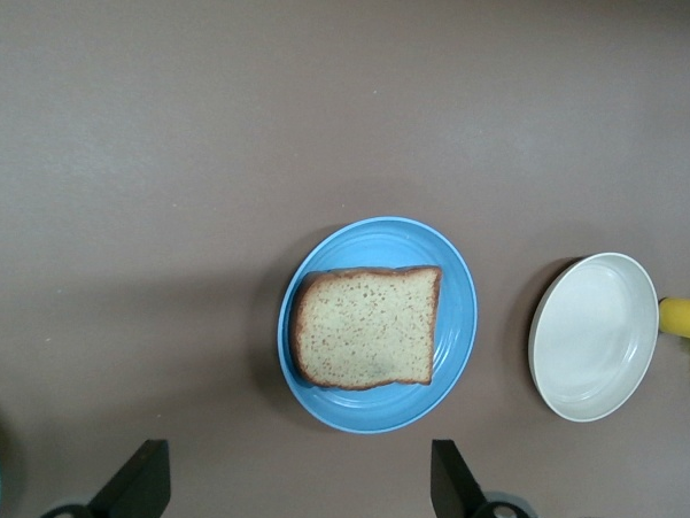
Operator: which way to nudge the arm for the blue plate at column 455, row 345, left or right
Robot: Right.
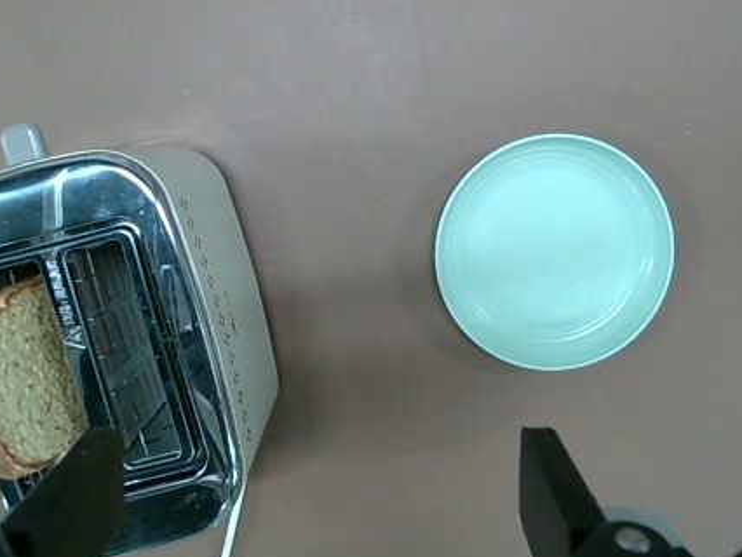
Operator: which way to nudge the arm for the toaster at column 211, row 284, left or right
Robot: Left.
